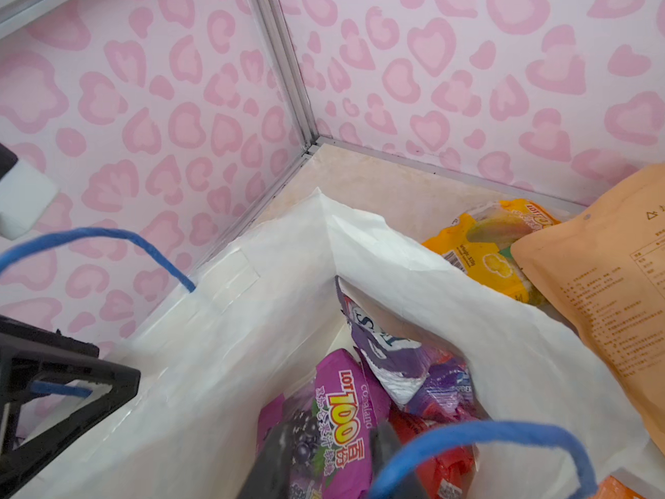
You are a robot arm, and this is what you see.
<question>What move do the gripper fingers need, in their own frame, to reach the red packet at (441,470)? In inches, please.</question>
<answer>To get to the red packet at (441,470): 4.0 inches to the right, 8.4 inches down and 5.0 inches forward.</answer>
<question>Along the tool's pointing axis, how far past the tip is the yellow packet at (489,252)? In inches, please.</question>
<answer>12.3 inches more.</answer>
<question>Give the lateral move that would center the gripper on the yellow packet at (489,252). In inches, please.</question>
<answer>It comes to 7.9 inches to the right.</answer>
